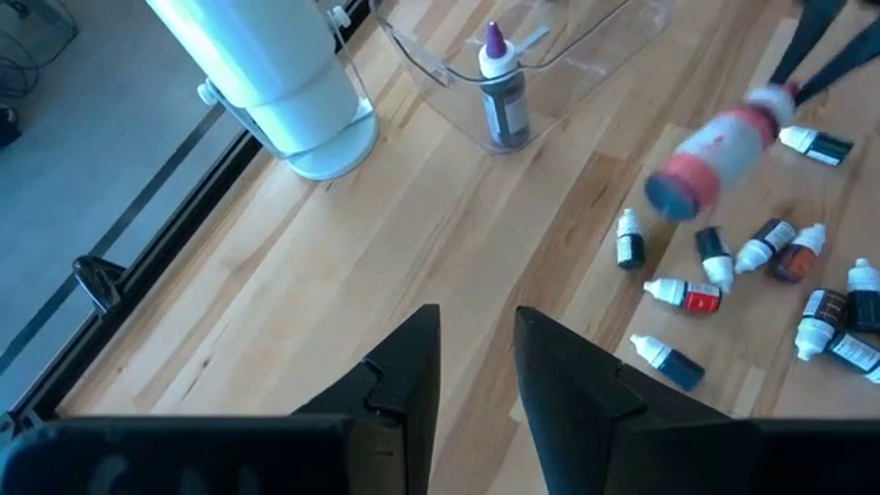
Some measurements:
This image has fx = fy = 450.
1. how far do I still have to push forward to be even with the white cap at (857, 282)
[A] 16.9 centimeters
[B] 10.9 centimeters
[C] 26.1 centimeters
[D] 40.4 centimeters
[A] 16.9 centimeters
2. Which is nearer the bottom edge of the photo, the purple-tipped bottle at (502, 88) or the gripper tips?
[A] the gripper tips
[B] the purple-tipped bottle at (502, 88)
[A] the gripper tips
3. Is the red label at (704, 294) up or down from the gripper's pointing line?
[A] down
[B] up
[A] down
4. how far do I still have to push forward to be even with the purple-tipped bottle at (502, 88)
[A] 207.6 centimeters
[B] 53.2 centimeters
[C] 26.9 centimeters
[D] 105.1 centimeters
[C] 26.9 centimeters
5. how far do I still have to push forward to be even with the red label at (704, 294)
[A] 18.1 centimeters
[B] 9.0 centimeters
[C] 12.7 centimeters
[A] 18.1 centimeters
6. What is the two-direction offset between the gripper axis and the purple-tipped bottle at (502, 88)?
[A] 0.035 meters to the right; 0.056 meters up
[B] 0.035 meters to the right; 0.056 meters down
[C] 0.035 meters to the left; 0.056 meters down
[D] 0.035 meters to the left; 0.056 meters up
[A] 0.035 meters to the right; 0.056 meters up
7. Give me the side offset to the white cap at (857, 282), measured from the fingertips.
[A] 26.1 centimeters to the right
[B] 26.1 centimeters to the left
[A] 26.1 centimeters to the right
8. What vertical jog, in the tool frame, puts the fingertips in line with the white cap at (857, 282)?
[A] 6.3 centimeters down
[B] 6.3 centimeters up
[A] 6.3 centimeters down
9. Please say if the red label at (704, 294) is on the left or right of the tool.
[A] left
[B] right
[B] right
